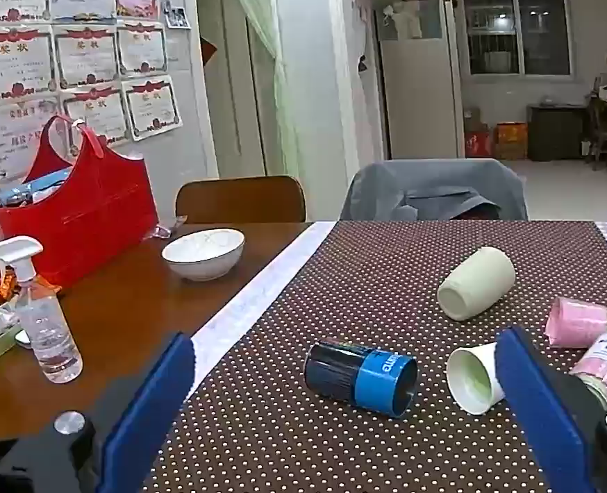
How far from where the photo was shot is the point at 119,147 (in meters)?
1.255

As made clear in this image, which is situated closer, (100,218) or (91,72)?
(100,218)

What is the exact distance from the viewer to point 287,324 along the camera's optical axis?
619 mm

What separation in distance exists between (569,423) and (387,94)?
159.85 inches

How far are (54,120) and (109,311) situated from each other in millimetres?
608

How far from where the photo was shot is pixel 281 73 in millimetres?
2378

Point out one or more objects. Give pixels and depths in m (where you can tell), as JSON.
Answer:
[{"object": "white bowl", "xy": [203, 253]}, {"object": "cream cup", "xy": [476, 282], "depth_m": 0.537}, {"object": "small pink cup", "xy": [575, 322], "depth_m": 0.425}, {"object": "spray bottle", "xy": [44, 317], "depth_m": 0.509}, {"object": "white paper cup", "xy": [472, 379], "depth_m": 0.420}, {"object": "red bag", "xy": [82, 213], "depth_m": 0.884}]

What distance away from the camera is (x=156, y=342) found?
2.005ft

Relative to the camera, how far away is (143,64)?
131.7 centimetres

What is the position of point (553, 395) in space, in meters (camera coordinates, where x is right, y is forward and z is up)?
(0.054, 0.079, -0.034)

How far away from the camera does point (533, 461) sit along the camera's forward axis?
317 millimetres

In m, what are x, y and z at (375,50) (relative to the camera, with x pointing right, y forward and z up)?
(0.630, 3.553, 1.770)

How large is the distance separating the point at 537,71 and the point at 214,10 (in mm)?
3908

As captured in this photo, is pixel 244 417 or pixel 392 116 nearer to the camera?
pixel 244 417

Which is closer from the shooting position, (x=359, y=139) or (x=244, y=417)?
(x=244, y=417)

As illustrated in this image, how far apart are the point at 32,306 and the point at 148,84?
109.1 centimetres

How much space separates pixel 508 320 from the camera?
53.7cm

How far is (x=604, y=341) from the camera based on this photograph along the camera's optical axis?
35.6 centimetres
